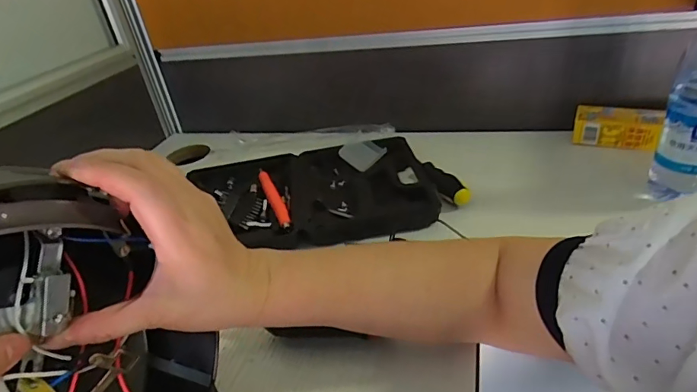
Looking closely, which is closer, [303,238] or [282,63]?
[303,238]

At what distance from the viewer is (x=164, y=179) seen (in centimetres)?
24.9

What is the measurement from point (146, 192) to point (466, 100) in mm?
584

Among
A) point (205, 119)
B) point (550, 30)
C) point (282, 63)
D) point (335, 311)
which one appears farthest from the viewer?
point (205, 119)

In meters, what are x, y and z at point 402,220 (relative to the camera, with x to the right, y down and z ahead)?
(0.065, 0.030, 0.538)

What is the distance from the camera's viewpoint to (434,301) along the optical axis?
1.066ft

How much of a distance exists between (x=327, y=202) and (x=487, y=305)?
0.298 metres

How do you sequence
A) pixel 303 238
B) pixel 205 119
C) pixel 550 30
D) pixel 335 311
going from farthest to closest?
1. pixel 205 119
2. pixel 550 30
3. pixel 303 238
4. pixel 335 311

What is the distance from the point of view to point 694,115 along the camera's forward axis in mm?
449

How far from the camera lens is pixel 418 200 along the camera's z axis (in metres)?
0.549

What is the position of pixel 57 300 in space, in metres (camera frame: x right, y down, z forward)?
(-0.151, 0.054, 0.231)

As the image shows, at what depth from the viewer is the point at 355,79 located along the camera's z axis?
714 millimetres

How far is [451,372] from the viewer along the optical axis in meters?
0.359

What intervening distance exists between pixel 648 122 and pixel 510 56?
0.206m

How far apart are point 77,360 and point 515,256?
0.298m

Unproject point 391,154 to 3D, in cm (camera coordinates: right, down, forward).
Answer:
(6.4, -6.1, 65.7)

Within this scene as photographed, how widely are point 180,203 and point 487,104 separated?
0.581 metres

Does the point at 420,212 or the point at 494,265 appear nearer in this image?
the point at 494,265

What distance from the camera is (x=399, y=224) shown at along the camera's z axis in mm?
538

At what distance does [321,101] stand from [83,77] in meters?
0.387

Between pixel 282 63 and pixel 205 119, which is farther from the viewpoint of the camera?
pixel 205 119

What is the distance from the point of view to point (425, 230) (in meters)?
0.532

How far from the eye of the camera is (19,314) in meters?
0.227
